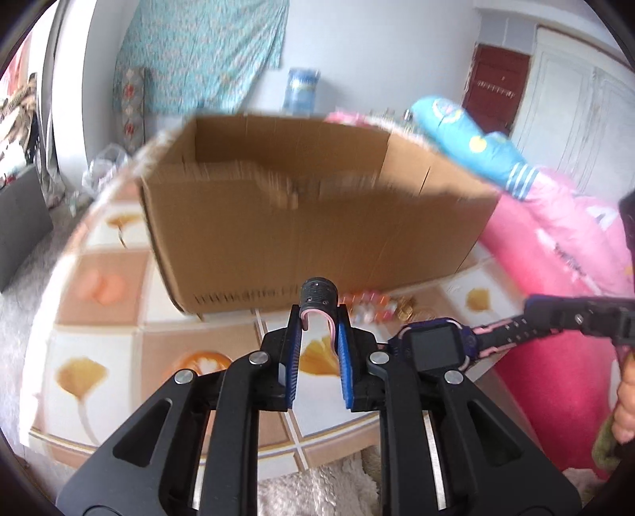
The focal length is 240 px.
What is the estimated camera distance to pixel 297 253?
6.13 inches

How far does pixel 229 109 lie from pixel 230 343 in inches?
78.54

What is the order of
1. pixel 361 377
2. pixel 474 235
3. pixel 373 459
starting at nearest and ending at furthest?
pixel 361 377 < pixel 373 459 < pixel 474 235

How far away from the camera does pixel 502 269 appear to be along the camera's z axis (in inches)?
11.29

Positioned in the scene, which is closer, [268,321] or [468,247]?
[268,321]

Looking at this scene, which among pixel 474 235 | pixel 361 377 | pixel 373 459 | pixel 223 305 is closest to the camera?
pixel 361 377

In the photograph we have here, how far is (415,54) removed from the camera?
5.612 feet

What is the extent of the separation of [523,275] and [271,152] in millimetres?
425

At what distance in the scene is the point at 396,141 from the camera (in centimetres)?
33.8

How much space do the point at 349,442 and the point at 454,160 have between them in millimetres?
821

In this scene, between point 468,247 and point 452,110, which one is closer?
point 468,247

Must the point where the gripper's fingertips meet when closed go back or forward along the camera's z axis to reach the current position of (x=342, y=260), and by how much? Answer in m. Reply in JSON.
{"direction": "forward", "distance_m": 0.044}

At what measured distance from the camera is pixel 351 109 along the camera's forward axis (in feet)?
6.52

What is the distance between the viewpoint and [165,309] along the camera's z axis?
0.16 m

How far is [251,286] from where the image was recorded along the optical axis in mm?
163

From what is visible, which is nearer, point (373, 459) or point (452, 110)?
point (373, 459)

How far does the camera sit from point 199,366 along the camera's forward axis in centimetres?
13.6

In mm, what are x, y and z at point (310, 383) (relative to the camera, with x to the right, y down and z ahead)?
(-5, 87, 146)

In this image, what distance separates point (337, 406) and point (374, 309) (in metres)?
0.10

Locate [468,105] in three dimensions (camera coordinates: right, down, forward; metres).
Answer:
(1.850, -1.817, 2.185)

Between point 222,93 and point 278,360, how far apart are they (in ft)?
6.79

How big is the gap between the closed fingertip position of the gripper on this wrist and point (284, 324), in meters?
0.06

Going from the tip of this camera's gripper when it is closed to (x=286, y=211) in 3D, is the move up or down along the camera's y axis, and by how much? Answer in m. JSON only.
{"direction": "up", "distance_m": 0.057}

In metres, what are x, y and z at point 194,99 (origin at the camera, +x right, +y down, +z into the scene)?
(-0.973, -1.195, 1.441)

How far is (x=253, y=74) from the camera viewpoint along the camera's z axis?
1.49 m

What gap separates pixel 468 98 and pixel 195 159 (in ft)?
10.77

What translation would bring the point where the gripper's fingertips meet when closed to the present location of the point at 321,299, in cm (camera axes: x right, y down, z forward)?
(0.1, -1.4, -2.3)
